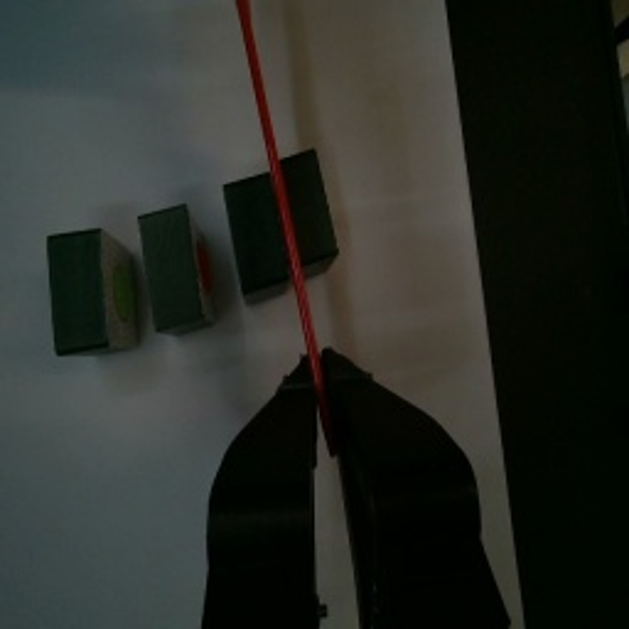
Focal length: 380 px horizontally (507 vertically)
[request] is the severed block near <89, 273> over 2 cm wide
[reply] Yes
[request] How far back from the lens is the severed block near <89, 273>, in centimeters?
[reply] 14.1 cm
